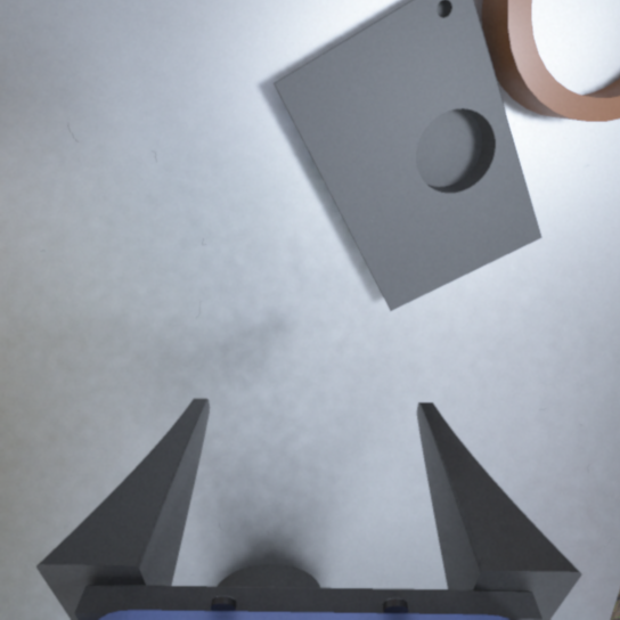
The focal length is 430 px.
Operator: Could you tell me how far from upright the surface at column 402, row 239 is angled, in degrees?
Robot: 90
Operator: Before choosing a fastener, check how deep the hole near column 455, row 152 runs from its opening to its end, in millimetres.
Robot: 14
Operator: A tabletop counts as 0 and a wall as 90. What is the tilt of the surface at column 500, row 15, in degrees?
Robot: 90
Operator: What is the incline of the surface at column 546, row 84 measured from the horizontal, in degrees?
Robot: 0
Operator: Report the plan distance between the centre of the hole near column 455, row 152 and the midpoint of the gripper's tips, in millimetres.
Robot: 97
